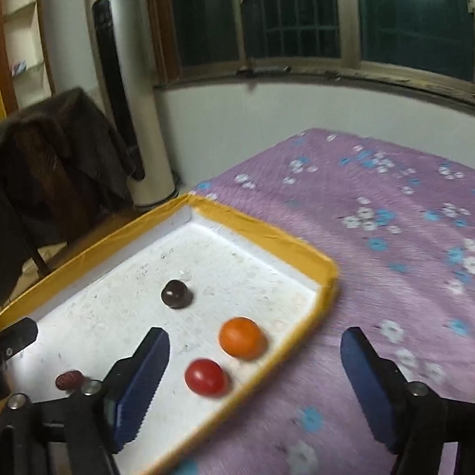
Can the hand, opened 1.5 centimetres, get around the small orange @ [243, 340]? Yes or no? No.
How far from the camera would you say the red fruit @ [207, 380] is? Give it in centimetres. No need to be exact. 18 centimetres.
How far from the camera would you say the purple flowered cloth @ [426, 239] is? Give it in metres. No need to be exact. 0.30 metres.
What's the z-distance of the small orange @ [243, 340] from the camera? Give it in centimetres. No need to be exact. 20 centimetres.
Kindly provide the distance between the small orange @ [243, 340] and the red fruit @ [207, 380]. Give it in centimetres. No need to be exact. 4 centimetres.
